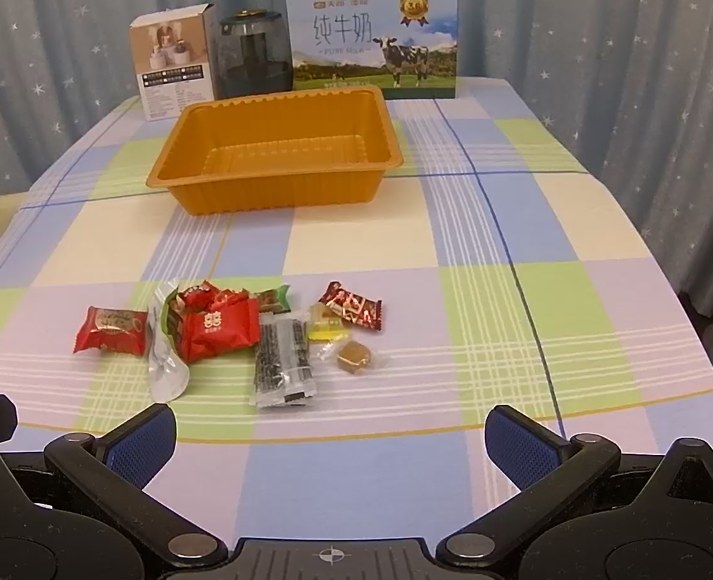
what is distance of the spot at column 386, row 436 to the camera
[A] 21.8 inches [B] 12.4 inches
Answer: B
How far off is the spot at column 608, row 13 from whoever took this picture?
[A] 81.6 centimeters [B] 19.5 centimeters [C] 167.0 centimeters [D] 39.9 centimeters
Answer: A
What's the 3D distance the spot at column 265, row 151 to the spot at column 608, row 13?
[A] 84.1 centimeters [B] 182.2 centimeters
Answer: A
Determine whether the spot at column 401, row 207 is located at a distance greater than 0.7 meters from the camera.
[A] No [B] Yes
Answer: A
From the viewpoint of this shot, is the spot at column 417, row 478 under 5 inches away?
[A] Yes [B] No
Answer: B
